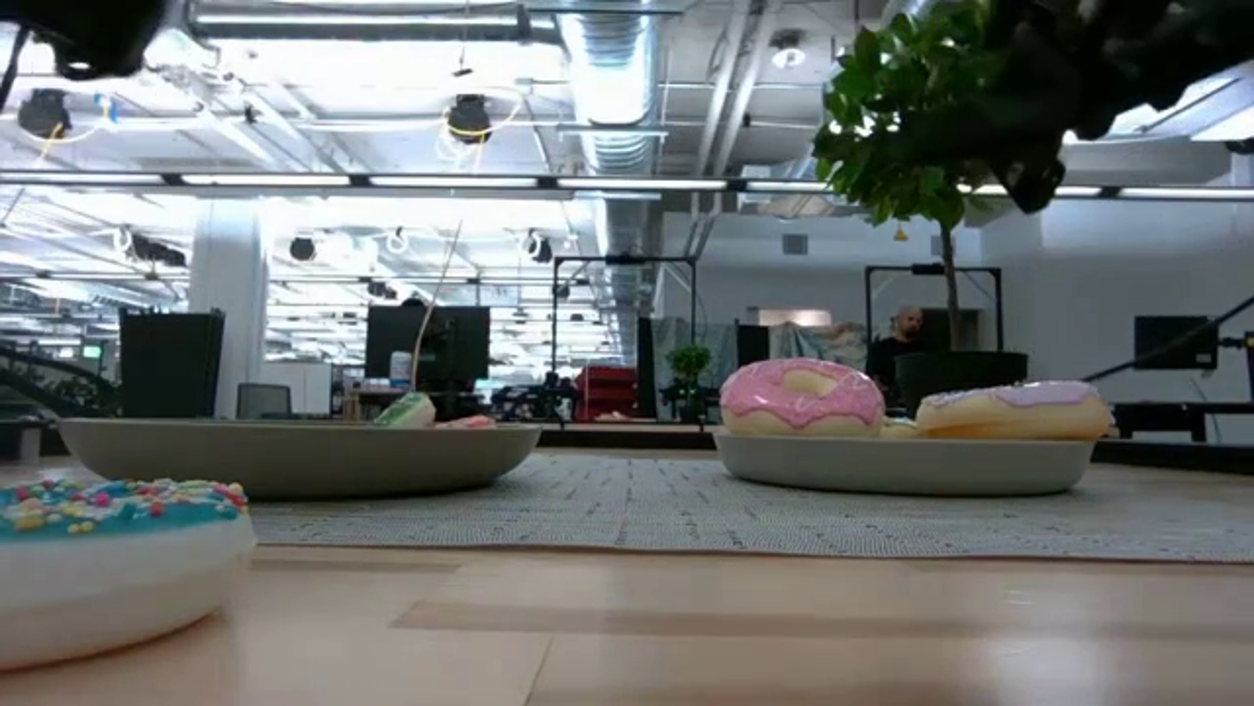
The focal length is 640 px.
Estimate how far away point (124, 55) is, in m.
0.283
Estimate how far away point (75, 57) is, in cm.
28.6
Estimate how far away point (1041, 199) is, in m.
0.424
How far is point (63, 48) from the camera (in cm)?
28.2
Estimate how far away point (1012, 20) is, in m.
0.402
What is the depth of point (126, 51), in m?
0.282
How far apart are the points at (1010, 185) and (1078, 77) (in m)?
0.123
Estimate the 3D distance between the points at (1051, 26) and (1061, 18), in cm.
1.8
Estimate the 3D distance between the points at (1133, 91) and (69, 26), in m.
0.521
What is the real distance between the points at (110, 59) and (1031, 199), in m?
0.519
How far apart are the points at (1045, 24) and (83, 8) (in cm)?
49.7
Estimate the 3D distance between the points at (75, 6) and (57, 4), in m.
0.006
